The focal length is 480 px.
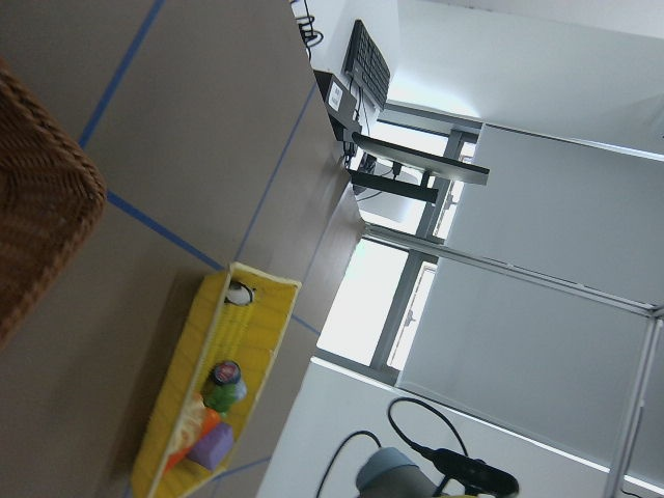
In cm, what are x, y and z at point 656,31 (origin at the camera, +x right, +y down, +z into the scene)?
(140.0, -94.8, 206.3)

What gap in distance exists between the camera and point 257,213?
0.840 m

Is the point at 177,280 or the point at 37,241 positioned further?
the point at 177,280

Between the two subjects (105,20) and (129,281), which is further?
(129,281)

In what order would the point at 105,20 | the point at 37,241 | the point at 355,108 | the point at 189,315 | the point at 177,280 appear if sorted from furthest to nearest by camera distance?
the point at 355,108 > the point at 189,315 > the point at 177,280 > the point at 105,20 > the point at 37,241

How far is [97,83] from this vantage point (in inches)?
17.40

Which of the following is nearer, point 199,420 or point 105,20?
point 105,20

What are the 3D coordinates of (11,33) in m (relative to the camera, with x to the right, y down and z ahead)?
(-0.239, -0.162, 0.357)

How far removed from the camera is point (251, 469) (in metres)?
1.278

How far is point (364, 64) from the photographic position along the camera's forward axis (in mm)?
1381

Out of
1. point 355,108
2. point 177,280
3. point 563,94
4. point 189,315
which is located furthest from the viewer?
point 563,94

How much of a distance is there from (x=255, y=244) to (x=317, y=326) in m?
0.652

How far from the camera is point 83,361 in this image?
21.33 inches

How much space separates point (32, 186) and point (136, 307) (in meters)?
0.253

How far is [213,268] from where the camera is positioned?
0.755 m

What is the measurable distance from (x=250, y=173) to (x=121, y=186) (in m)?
0.280

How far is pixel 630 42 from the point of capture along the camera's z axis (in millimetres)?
2158

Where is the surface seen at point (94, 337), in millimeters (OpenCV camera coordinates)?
(-270, 99, 548)

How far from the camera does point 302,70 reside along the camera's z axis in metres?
0.832

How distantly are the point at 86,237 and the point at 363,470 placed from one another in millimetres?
463

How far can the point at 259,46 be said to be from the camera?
26.84 inches

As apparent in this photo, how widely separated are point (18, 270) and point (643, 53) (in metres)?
2.633

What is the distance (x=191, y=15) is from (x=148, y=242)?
0.264 m
